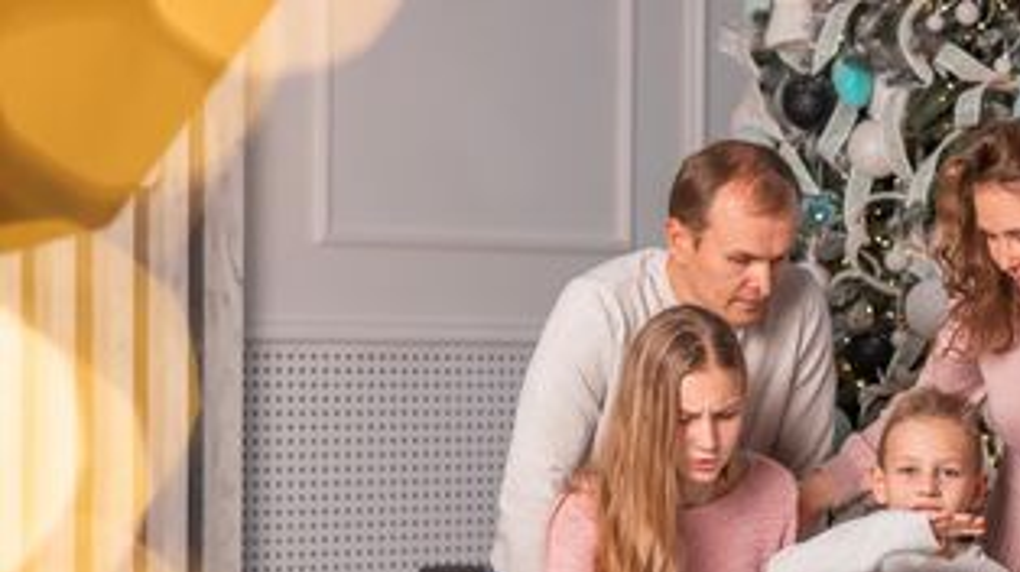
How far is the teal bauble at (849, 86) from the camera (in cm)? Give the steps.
Endpoints: (853, 56), (853, 107)
Real size ≈ 9.6 cm
Size in pixels = 107 - 56 = 51 px
Focal length ≈ 3230 px
Depth = focal length * real size / size in pixels = 3230 * 9.6 / 51 = 608.0 cm
